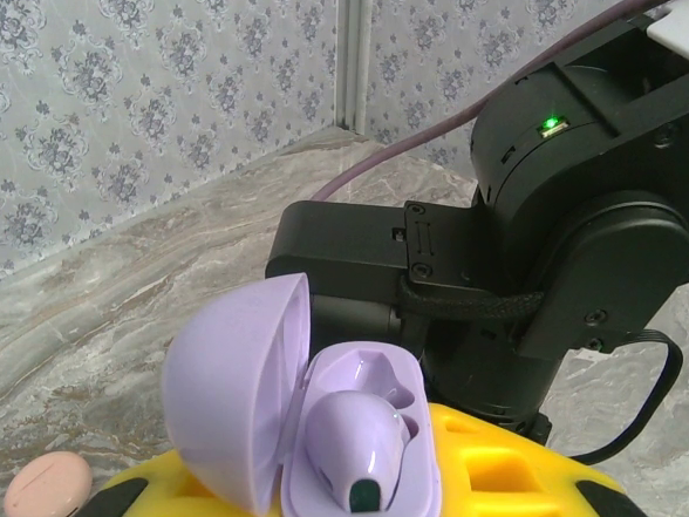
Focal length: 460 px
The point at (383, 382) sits 7.4 cm from the camera.
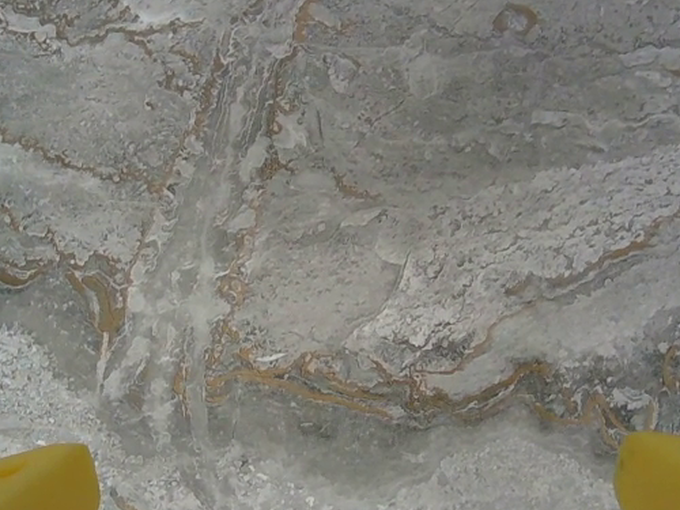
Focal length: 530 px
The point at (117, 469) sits 19.2 cm from the camera.
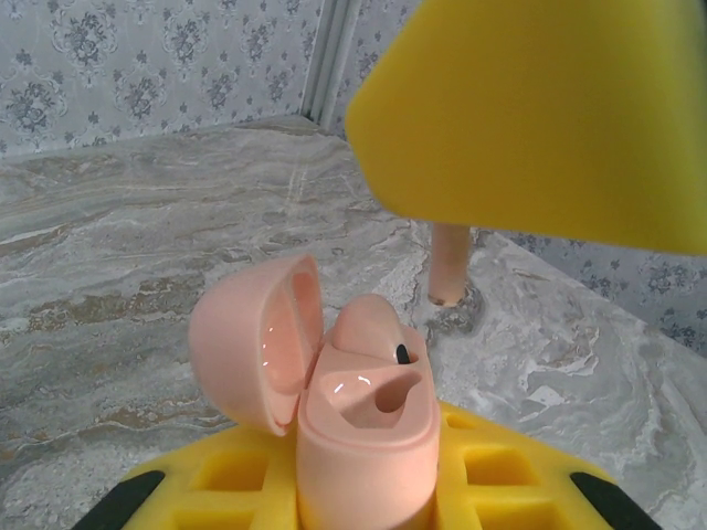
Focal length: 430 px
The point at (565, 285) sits 54.0 cm from the camera.
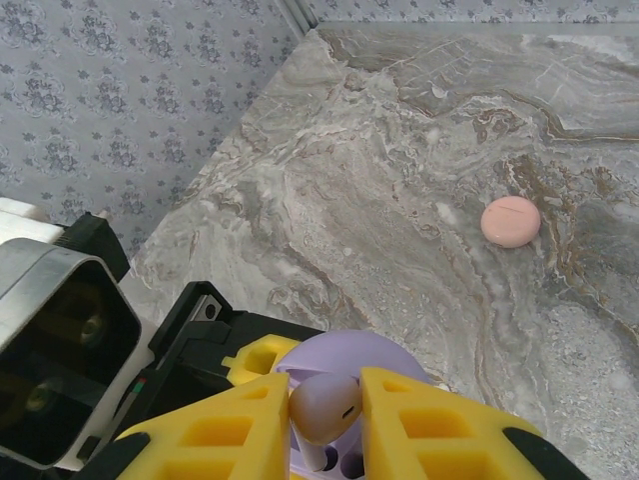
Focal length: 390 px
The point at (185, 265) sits 56.9 cm from the camera.
